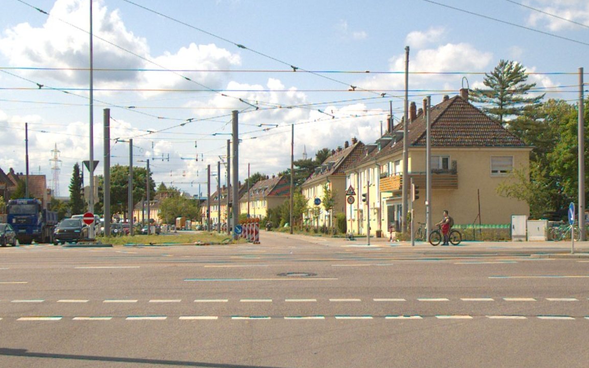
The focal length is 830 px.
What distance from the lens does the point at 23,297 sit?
1354 centimetres

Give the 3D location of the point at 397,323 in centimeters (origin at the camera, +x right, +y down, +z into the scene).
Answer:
(133, 171, 1065)

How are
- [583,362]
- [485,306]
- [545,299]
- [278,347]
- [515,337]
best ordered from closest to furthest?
[583,362] < [278,347] < [515,337] < [485,306] < [545,299]

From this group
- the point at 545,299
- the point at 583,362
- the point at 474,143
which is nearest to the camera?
the point at 583,362

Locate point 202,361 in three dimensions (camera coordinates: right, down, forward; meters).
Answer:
(-0.90, 1.66, 8.17)

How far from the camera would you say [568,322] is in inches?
423

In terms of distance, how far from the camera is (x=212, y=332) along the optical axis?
32.8 feet

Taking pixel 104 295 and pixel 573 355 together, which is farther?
pixel 104 295

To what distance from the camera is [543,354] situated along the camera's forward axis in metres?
8.59

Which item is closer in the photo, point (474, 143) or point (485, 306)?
point (485, 306)

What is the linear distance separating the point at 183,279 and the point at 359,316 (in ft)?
19.4

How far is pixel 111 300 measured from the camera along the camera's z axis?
13.0 meters

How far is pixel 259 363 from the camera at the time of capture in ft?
26.6

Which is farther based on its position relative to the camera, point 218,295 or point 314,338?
point 218,295

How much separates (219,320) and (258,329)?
2.55 feet

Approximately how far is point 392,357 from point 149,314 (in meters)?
4.32

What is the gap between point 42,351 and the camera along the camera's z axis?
888 centimetres

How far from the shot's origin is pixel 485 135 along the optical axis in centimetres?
6037

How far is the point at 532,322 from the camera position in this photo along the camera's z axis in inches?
428

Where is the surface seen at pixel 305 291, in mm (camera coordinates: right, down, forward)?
(192, 1746, 14059)

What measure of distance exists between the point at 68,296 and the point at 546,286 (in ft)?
26.8

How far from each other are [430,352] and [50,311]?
5.69m

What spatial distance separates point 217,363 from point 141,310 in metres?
4.22
